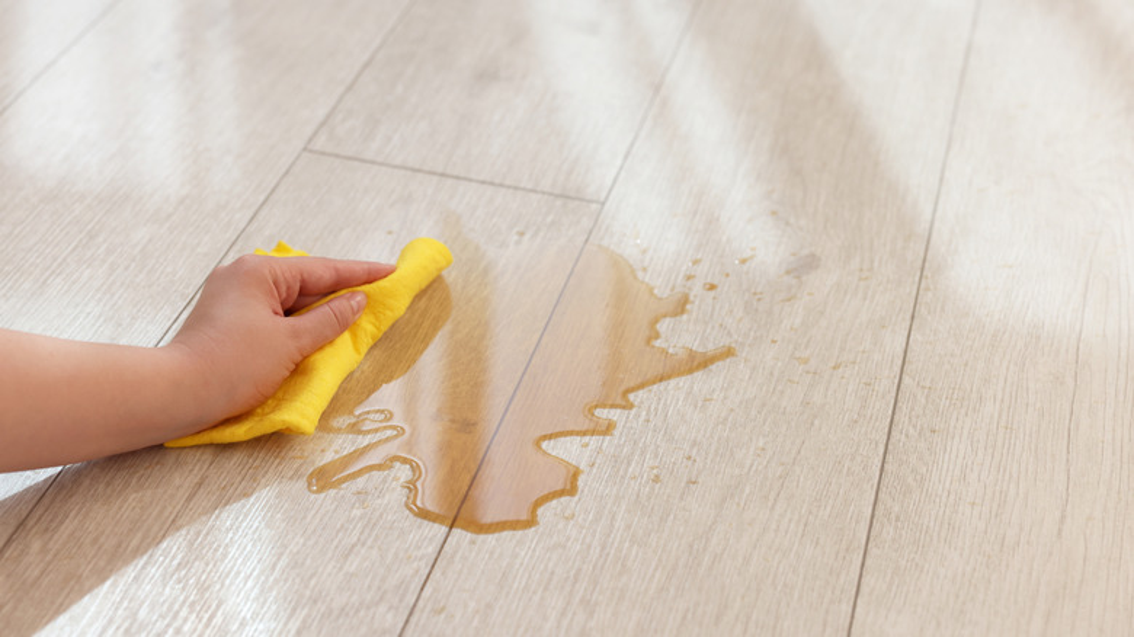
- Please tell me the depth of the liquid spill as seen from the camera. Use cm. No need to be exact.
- Looks like 99 centimetres.
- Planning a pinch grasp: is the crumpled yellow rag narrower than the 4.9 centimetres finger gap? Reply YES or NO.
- NO
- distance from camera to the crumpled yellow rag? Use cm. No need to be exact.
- It's 99 centimetres away.
